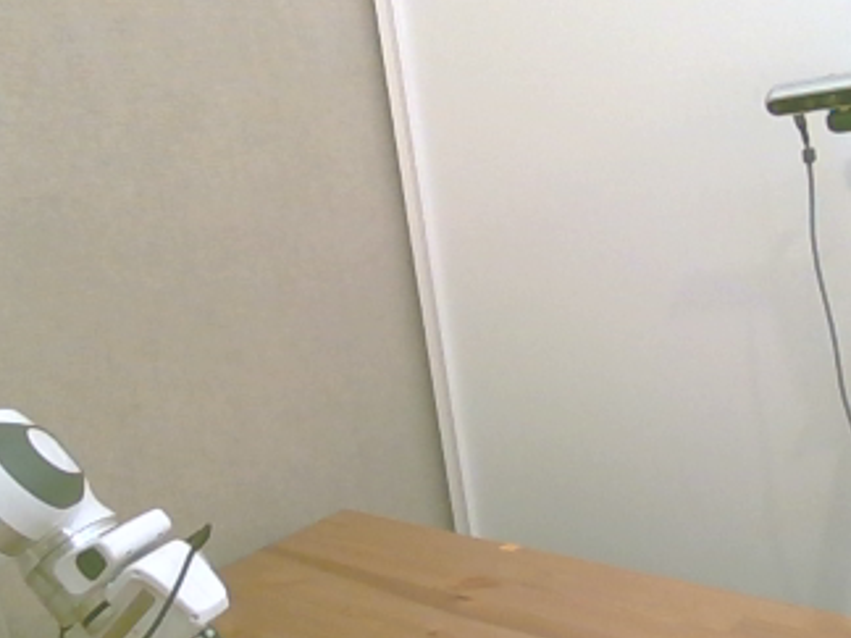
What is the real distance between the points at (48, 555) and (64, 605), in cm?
4.1
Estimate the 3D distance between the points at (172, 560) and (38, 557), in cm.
11.5
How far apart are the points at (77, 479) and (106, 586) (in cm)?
8.7
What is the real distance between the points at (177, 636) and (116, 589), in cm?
6.0
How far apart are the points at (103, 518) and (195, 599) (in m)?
0.124
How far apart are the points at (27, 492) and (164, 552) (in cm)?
11.1
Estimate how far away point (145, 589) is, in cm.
81.1
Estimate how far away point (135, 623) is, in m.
0.828
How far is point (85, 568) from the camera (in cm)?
80.8
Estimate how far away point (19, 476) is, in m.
0.746
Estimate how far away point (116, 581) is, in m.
0.806
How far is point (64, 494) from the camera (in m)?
0.779
